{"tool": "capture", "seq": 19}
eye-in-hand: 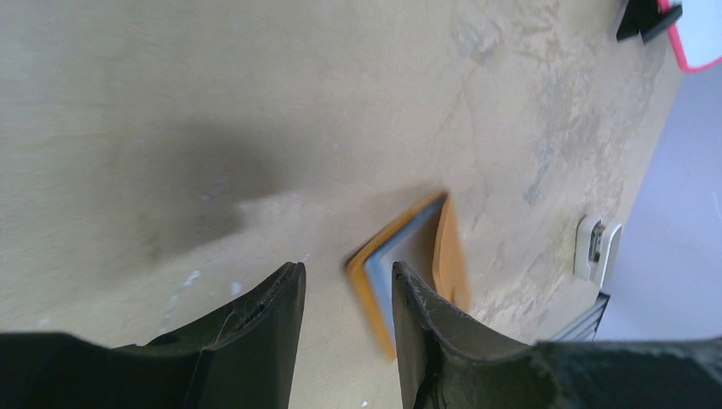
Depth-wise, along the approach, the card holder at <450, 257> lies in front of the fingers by 7.3 centimeters.
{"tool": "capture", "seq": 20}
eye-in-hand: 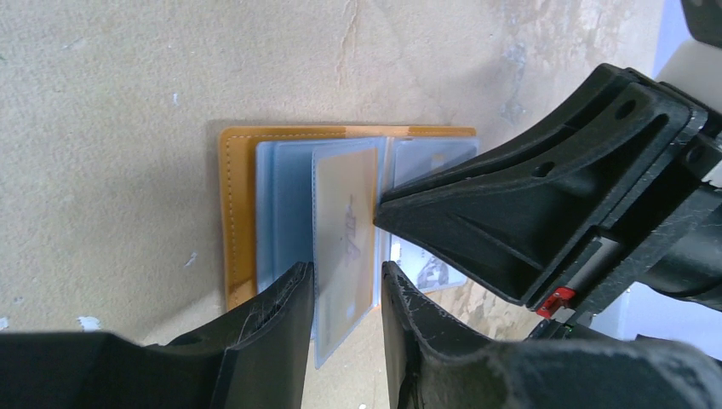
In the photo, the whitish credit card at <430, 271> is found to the right of the gripper.
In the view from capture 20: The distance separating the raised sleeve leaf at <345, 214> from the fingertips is 2.6 centimeters.
